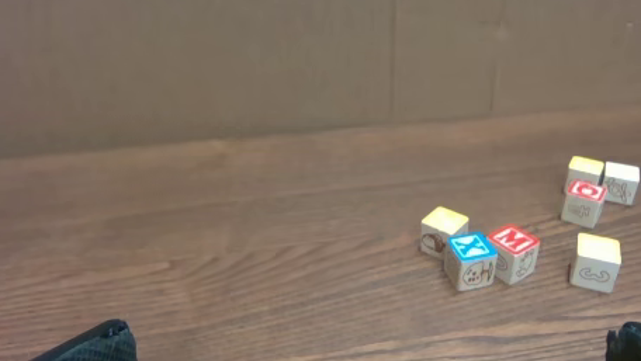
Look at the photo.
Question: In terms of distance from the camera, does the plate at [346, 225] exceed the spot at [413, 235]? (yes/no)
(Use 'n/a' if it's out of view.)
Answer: n/a

